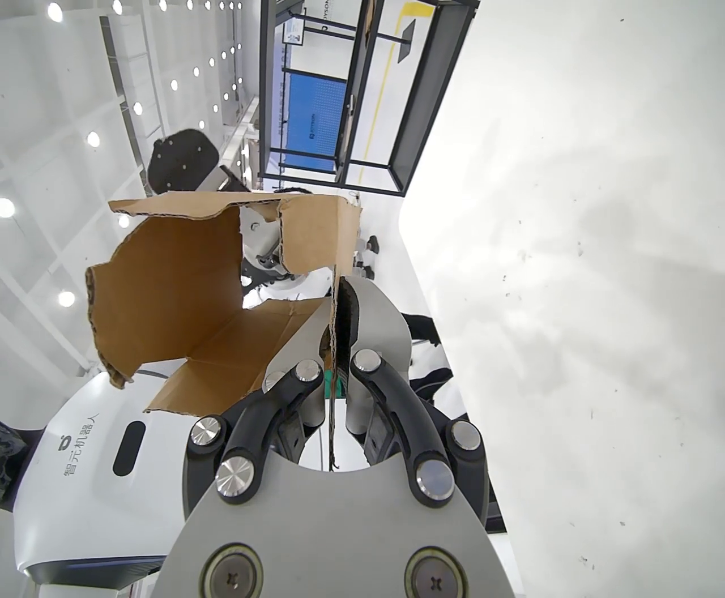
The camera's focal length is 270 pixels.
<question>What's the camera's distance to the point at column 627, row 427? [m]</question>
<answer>approximately 0.183m</answer>
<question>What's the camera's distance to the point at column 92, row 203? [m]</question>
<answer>approximately 3.203m</answer>
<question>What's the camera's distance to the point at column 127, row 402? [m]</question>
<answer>approximately 0.373m</answer>
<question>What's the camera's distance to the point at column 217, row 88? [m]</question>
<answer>approximately 4.876m</answer>
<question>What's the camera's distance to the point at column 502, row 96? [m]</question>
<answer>approximately 0.330m</answer>
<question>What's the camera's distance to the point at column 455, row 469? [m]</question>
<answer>approximately 0.065m</answer>
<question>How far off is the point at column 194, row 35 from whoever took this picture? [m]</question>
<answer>approximately 4.149m</answer>
